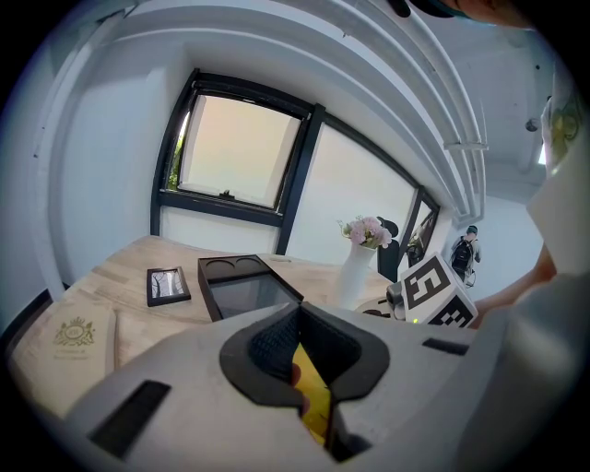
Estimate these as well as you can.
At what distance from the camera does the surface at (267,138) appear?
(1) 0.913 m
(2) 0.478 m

1

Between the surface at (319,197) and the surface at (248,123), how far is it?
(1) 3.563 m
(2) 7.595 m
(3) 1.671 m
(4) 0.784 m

4

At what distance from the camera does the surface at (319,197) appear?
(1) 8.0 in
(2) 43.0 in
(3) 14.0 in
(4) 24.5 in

2

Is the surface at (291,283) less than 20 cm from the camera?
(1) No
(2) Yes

1

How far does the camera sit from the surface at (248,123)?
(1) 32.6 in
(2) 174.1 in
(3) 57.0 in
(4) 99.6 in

1

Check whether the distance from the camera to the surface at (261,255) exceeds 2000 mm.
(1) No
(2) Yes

1

